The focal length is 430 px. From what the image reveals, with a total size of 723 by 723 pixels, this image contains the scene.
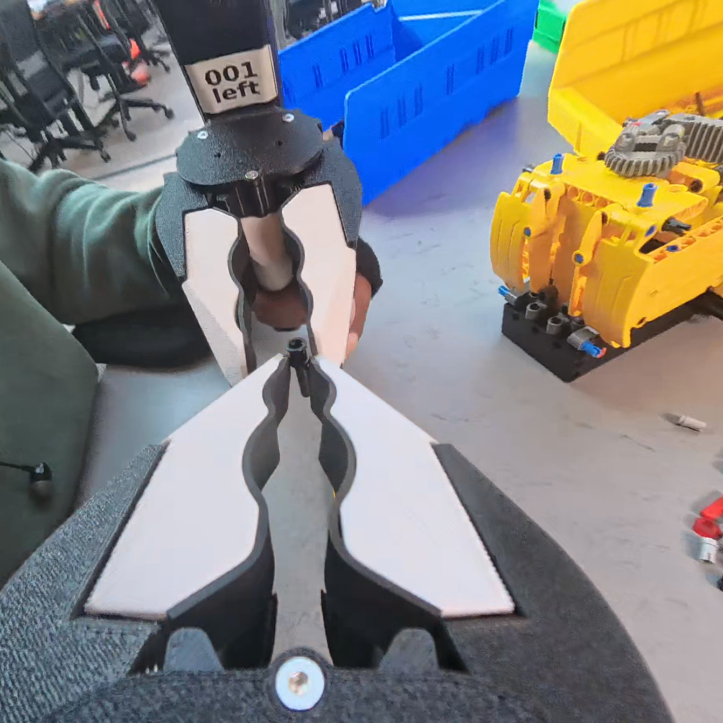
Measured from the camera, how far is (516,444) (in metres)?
0.245

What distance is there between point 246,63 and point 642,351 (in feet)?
0.849

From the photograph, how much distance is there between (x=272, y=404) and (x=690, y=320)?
0.279m

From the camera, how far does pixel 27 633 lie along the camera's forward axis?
51 millimetres

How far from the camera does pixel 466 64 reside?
470mm

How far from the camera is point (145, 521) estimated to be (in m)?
0.070

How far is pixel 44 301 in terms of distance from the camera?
347 millimetres

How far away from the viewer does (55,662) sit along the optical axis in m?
0.048

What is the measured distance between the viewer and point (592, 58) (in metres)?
0.405

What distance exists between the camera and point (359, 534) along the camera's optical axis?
0.073 m

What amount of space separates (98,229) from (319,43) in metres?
0.393

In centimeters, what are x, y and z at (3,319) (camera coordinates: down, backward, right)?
(-2.7, -26.2, -23.8)

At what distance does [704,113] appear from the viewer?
16.05 inches

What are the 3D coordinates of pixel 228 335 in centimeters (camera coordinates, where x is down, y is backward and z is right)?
(-0.9, -16.5, -5.3)

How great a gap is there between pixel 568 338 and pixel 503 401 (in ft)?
0.154

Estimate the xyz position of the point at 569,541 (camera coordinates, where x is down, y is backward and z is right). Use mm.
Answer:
(84, -205, 93)

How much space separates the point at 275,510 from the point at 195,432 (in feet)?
0.523
